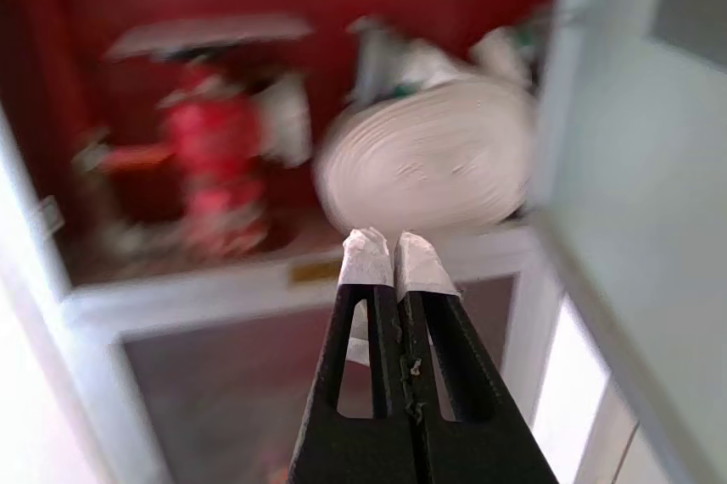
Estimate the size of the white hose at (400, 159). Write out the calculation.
Actual size ≈ 27.7 cm
Endpoints: (317, 170), (531, 144)
Size in the image = √((531 - 317)² + (170 - 144)²) = 216 px
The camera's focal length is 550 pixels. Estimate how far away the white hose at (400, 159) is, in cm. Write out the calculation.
Depth = focal length × actual size / size in the image = 550 × 27.7 / 216 = 70.5 cm
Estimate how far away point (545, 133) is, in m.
0.67
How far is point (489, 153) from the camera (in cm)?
70.8
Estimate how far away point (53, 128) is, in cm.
63.3
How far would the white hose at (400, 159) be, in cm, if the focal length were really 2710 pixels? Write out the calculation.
Depth = focal length × actual size / size in the image = 2710 × 27.7 / 216 = 347.5 cm
